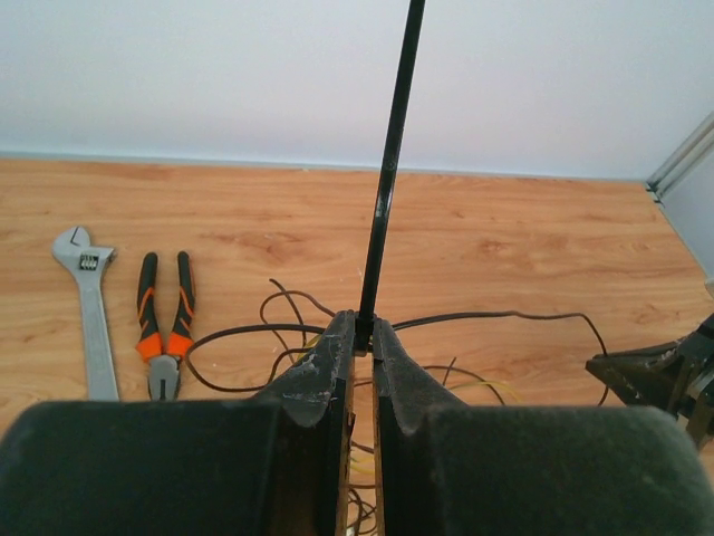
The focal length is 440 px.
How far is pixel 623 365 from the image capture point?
351 millimetres

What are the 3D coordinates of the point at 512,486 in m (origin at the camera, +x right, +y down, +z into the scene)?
(0.010, 0.015, 0.030)

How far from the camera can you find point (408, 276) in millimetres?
578

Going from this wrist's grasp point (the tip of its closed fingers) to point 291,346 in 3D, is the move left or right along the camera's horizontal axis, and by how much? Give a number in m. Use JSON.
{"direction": "left", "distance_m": 0.080}

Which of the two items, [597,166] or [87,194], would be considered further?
[597,166]

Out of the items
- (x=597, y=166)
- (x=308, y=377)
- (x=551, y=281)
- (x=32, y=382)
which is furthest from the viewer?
(x=597, y=166)

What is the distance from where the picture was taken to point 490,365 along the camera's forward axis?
0.522 metres

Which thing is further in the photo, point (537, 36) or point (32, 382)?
point (537, 36)

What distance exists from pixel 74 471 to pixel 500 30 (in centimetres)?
65.1

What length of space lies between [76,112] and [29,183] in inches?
4.33

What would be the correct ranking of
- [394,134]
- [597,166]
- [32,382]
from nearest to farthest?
[394,134] → [32,382] → [597,166]

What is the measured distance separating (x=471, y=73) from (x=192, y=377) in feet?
1.734

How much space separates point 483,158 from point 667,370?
0.501m

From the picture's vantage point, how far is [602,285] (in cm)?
63.4

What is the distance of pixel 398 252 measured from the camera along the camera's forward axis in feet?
1.963

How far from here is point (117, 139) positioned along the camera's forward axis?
605 mm

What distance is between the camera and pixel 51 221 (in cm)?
52.5

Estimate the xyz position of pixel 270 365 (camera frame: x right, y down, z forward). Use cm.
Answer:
(-10.1, 10.1, 47.2)

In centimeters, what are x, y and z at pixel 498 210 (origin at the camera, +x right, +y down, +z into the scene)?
(21.2, -9.7, 68.6)

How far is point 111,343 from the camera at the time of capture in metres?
0.452

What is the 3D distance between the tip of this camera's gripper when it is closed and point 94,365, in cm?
39.6

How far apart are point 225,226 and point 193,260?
0.218 ft

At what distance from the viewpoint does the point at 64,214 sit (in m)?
0.533

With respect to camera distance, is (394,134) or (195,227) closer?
(394,134)

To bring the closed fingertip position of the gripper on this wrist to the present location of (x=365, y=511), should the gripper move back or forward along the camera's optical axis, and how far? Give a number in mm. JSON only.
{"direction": "back", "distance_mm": 81}

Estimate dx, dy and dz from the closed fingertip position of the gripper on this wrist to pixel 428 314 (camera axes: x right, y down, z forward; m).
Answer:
(0.082, 0.035, 0.399)

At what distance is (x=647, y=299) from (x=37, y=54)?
86.1 cm
